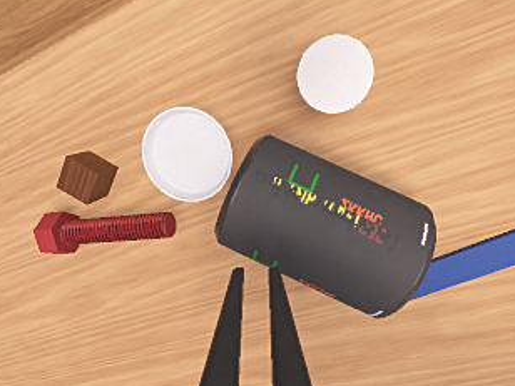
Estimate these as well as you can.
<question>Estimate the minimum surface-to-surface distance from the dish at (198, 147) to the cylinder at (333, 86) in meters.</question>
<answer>0.058 metres</answer>
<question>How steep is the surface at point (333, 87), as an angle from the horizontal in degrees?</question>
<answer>0 degrees</answer>
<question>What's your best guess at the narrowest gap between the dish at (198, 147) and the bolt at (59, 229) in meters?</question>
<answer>0.011 metres</answer>
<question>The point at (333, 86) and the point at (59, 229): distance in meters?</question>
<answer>0.227 metres</answer>
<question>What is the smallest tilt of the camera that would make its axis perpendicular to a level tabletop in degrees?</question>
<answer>19 degrees</answer>
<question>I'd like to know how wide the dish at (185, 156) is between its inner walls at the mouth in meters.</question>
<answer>0.065 metres</answer>
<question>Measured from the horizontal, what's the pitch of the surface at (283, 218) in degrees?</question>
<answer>11 degrees</answer>
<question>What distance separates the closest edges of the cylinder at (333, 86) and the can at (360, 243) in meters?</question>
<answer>0.024 metres</answer>
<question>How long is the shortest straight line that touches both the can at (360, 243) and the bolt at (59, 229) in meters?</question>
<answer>0.046 metres</answer>
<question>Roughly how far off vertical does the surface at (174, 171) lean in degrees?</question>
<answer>90 degrees</answer>
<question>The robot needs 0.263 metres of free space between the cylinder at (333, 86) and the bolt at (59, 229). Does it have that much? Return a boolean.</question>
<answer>false</answer>
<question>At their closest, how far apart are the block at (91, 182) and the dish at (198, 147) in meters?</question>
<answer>0.027 metres</answer>
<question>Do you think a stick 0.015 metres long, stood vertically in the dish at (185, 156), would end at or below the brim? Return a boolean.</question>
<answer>false</answer>
